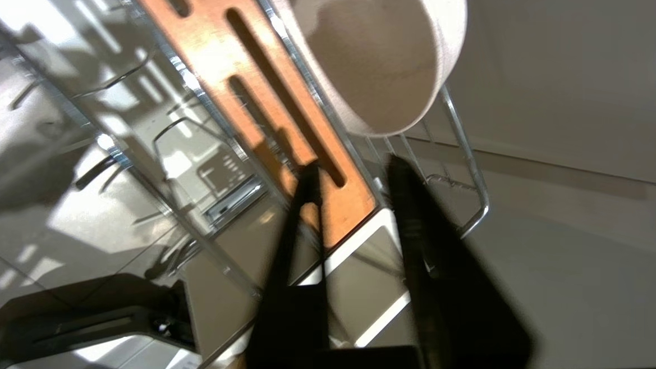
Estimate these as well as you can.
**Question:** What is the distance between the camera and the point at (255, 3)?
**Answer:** 18.6 centimetres.

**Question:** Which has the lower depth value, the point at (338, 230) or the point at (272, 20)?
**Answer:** The point at (272, 20).

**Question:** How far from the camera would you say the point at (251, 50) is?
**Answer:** 19.1 centimetres.

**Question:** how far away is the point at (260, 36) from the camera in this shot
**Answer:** 19.1 centimetres.

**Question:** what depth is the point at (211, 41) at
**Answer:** 18.3 centimetres.

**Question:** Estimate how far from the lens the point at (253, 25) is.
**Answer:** 18.9 centimetres.

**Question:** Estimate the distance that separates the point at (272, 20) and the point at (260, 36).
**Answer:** 1.0 centimetres.

